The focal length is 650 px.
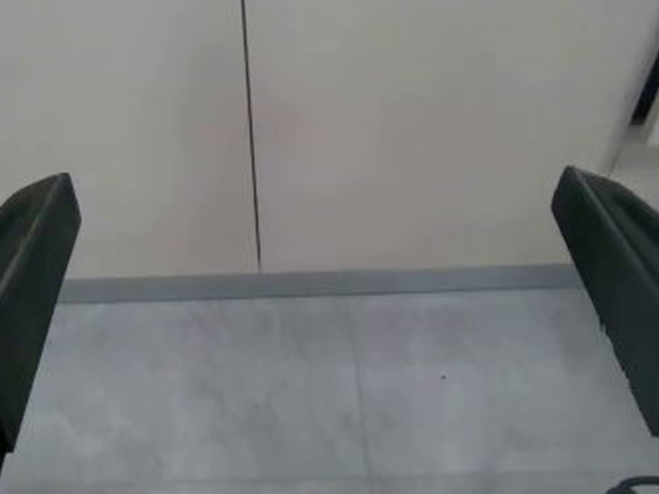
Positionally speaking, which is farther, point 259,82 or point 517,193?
point 517,193

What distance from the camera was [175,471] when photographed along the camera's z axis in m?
0.817

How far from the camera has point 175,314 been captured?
965mm

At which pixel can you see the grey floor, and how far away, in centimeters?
[294, 411], 88.1 centimeters

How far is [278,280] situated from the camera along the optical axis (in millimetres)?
973

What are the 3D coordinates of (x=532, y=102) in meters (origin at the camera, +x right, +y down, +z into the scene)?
(0.220, -0.159, 0.721)

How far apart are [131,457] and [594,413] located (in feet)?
2.020

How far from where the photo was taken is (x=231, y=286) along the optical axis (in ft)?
3.212

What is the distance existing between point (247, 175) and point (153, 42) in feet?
0.647

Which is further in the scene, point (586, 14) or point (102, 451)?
point (102, 451)

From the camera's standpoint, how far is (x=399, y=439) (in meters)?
0.865

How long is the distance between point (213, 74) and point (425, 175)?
28.4 centimetres

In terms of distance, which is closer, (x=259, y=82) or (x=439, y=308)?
(x=259, y=82)

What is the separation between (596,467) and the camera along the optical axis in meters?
0.858

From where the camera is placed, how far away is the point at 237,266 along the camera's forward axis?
0.875 meters

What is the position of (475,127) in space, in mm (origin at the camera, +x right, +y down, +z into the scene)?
(162, -134, 739)

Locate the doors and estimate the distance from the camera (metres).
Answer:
(233,54), 0.637 metres

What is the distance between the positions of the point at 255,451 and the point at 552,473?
378mm

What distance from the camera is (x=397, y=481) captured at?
830 mm
